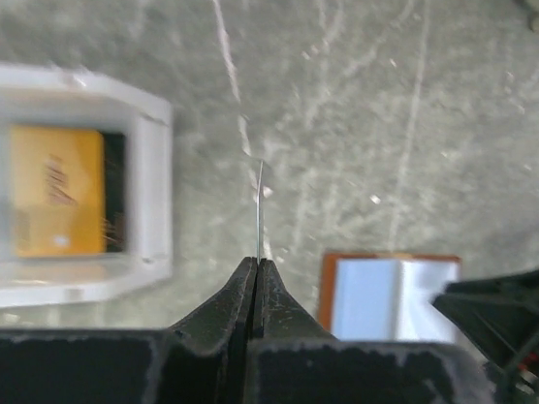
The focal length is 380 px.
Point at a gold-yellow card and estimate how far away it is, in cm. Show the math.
Location: (57, 162)
Edges: (56, 128), (60, 255)
Apparent size = sqrt((60 - 56)^2 + (255 - 128)^2) = 127 px
Physical size: about 8.5 cm
Distance from the camera = focal length * physical size / apparent size = 380 * 8.5 / 127 = 25.4 cm
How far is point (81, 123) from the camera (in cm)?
26.3
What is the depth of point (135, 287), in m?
0.23
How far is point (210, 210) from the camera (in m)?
0.30
